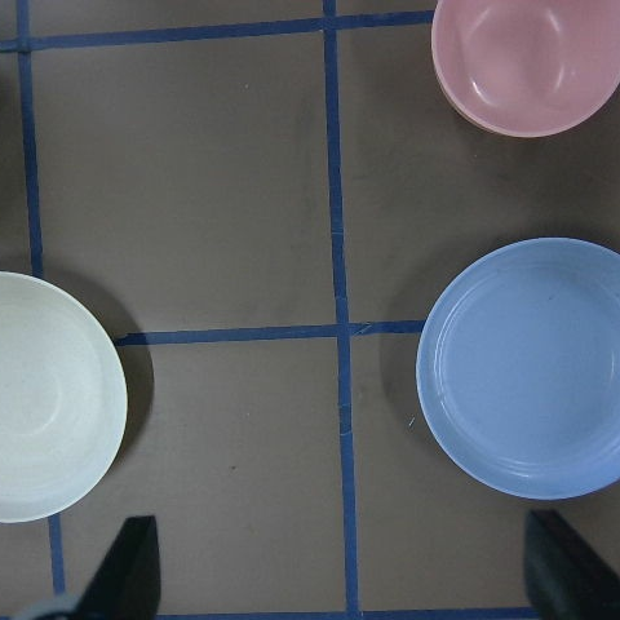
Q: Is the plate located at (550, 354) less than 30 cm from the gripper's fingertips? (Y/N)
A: N
